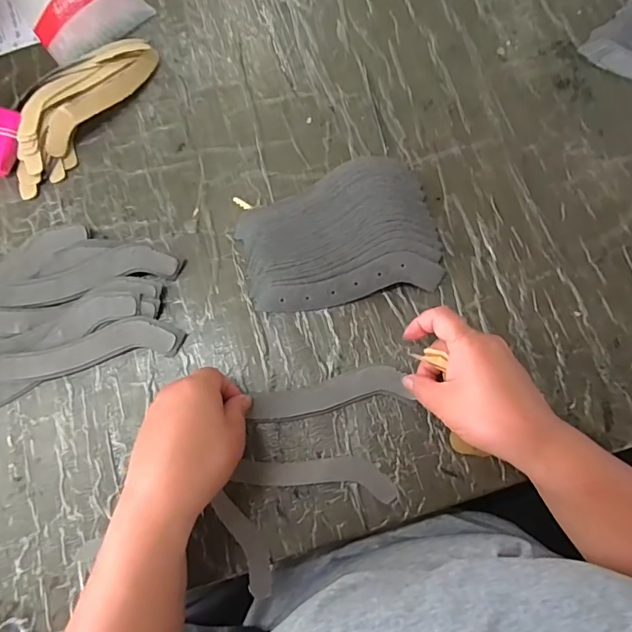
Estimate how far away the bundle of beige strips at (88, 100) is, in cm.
47.5
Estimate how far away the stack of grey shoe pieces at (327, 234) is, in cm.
43.2
